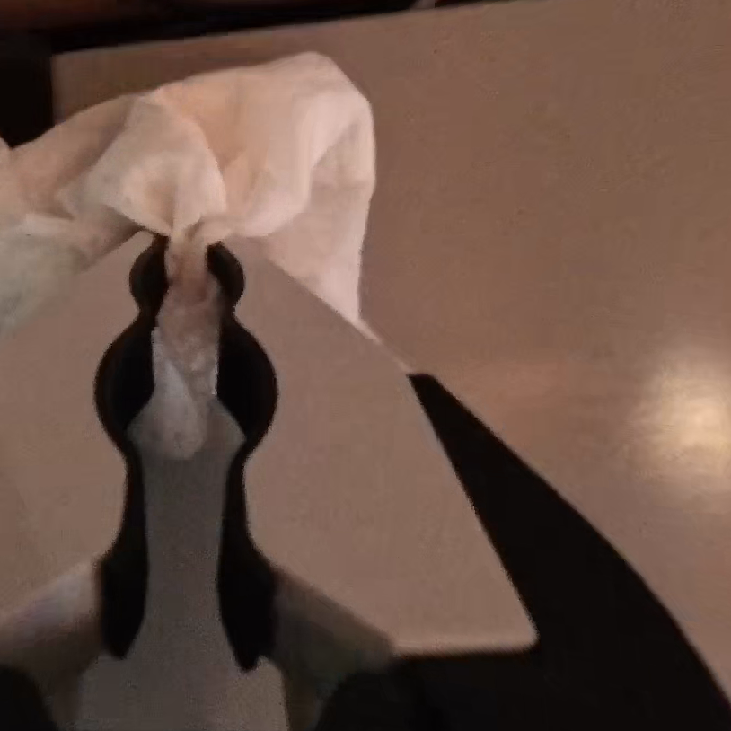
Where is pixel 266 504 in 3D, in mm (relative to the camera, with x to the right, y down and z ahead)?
(-12, 14, 78)

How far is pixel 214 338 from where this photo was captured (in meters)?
0.129

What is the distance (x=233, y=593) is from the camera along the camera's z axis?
0.271 ft

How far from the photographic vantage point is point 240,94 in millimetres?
129

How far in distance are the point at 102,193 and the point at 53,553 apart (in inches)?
2.88

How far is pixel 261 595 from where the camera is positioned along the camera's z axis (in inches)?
2.91

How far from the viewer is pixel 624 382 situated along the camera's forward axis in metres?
0.169

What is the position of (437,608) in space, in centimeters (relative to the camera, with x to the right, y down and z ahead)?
(0.5, 2.2, 7.2)

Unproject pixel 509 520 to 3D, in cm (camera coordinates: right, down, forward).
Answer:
(1.3, 1.5, 8.2)

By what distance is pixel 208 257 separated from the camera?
0.122m

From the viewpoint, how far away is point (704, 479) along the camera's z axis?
171mm

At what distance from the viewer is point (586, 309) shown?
6.60 inches

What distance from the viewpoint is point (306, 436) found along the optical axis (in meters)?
0.087
